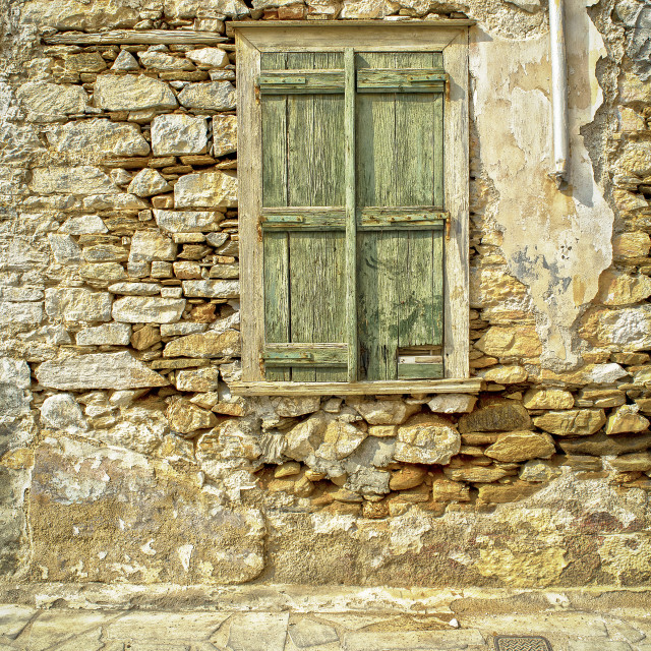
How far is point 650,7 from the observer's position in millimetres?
2721

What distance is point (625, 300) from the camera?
9.12 feet

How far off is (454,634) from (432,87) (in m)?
2.61

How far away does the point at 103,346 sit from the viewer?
9.30 feet

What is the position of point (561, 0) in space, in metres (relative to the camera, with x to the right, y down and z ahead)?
(1.15, -1.58, 2.68)

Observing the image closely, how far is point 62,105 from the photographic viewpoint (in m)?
2.77

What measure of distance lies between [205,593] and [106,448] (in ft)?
2.94

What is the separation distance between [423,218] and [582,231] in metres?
0.80

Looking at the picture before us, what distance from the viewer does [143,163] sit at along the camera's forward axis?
279 centimetres

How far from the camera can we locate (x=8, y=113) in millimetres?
2764

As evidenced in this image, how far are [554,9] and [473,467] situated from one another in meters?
2.29

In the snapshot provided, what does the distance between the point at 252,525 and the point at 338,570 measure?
50 centimetres

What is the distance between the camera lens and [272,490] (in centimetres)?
283

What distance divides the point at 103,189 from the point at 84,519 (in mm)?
1689

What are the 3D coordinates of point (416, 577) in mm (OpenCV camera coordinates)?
(467, 1291, 2824)

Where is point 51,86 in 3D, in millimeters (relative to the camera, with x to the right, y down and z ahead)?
(-1374, -1196, 2762)

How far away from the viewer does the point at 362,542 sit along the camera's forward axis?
2820mm

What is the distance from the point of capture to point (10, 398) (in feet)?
9.32
